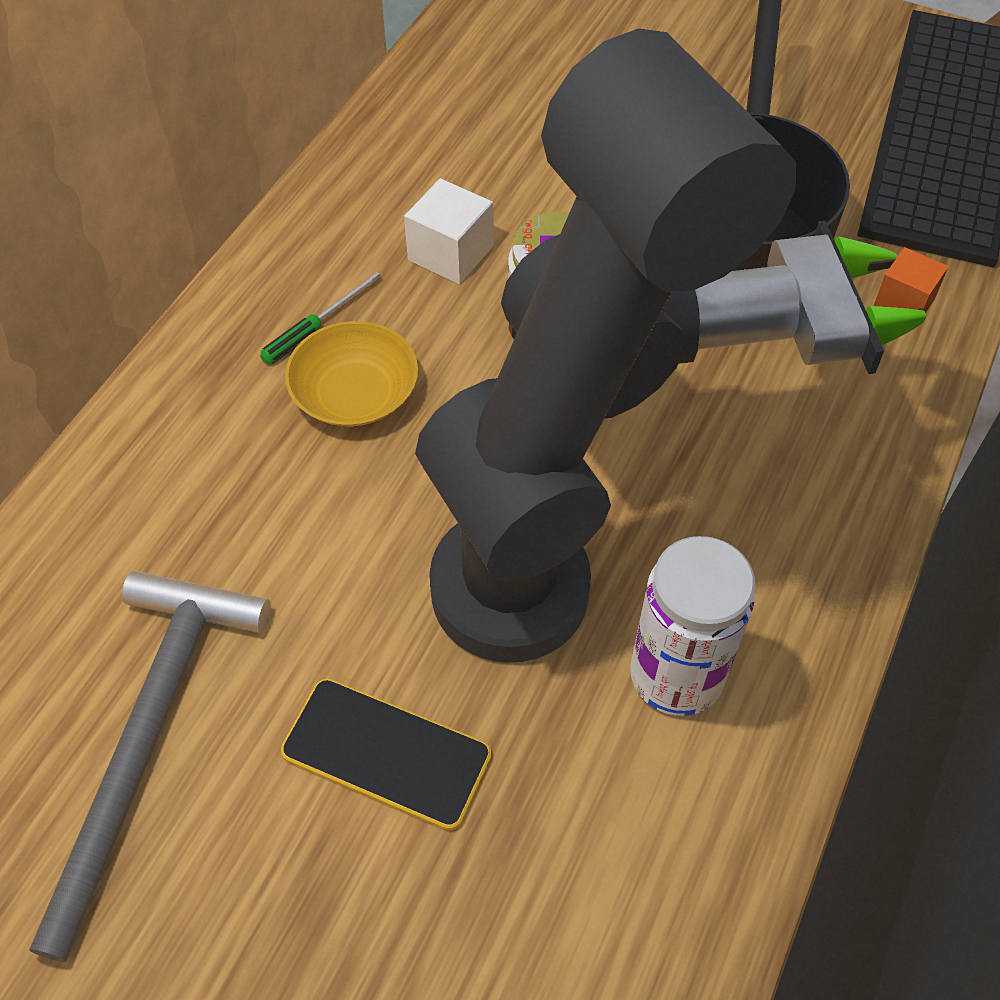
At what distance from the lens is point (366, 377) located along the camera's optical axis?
1.064m

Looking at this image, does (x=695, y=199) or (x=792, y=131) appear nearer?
(x=695, y=199)

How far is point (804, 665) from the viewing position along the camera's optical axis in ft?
3.007

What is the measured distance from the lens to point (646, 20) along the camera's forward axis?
1.348m

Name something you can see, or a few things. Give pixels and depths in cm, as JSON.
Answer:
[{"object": "phone", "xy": [387, 753], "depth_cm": 86.9}, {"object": "block", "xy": [911, 282], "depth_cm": 87.8}]

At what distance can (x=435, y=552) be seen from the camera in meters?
0.933

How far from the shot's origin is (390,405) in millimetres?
1039

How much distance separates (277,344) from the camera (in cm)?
106.9

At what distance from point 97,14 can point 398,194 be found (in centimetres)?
35.4

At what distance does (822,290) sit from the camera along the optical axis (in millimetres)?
873

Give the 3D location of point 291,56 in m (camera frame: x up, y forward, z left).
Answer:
(0.576, 1.566, 0.271)

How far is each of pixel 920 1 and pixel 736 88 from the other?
1878 mm

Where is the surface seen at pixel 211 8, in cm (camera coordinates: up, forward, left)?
(56.0, 137.4, 32.9)

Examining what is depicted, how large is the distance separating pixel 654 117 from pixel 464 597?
16.52 inches

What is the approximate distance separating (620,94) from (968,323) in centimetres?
61.6

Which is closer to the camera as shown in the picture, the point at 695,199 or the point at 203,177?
the point at 695,199

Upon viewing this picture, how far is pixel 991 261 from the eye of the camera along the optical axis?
3.723 feet

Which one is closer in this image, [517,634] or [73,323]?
[517,634]
